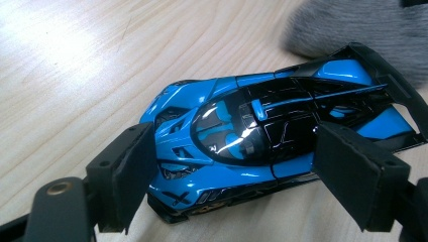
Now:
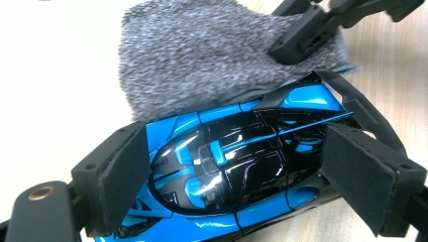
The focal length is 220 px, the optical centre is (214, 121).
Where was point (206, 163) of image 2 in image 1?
[246, 119]
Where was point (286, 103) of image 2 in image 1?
[319, 74]
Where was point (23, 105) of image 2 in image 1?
[69, 66]
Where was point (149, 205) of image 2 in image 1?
[192, 153]
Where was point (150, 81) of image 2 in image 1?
hidden
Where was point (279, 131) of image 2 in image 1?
[315, 96]
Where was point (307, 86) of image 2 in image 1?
[341, 60]
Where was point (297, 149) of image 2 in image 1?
[331, 114]
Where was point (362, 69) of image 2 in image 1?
hidden
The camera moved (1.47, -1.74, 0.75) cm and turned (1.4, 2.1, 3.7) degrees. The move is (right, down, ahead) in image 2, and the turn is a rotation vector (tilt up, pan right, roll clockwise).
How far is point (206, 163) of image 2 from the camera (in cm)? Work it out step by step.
Same point in image 1: (246, 119)
Lens distortion: small
Without the rotation = (246, 119) rotated by (-1.4, -2.1, -3.7) degrees = (238, 123)
Disparity in y = 123 - 163 = -40 px
Pixels from centre = 123 - 121 = 2 px
Depth = (focal length * move down - pixels from centre * move ahead) / disparity = (220 * (-1.74) - 2 * 0.75) / (-40) = (-382.8 - 1.5) / (-40) = -384.3 / (-40) = 9.6 cm
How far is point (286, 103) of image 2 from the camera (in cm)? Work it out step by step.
Same point in image 1: (319, 74)
Lens distortion: small
Without the rotation = (319, 74) rotated by (-1.4, -2.1, -3.7) degrees = (306, 74)
Disparity in y = 74 - 103 = -29 px
Pixels from centre = 74 - 121 = -47 px
Depth = (focal length * move down - pixels from centre * move ahead) / disparity = (220 * (-1.74) - (-47) * 0.75) / (-29) = (-382.8 - (-35.25)) / (-29) = -347.55 / (-29) = 12.0 cm
